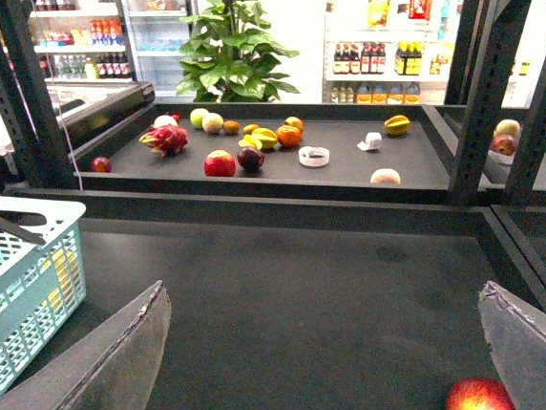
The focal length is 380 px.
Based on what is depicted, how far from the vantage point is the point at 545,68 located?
2.350ft

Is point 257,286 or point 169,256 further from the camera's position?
point 169,256

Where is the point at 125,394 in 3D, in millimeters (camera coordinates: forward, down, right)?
(77, 38, -30)

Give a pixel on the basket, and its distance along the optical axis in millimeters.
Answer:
[28,287], 557 millimeters

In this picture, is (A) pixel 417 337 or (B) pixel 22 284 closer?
(B) pixel 22 284

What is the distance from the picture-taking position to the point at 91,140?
1.229 metres

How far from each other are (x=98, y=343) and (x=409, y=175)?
1.145m

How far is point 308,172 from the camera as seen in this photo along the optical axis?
115.9cm

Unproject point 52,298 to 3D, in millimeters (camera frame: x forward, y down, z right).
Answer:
(618, 151, -354)

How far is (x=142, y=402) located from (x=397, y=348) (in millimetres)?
602

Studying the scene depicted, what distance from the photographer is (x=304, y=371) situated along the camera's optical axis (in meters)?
0.582

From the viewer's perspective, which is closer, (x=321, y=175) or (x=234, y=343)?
(x=234, y=343)

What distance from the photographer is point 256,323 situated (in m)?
0.667

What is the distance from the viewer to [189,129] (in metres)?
1.509

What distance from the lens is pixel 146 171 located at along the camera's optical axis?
3.914ft

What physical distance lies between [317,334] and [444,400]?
0.211 metres

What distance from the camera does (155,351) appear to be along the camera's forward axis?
8.9cm

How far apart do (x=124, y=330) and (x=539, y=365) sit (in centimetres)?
8.6
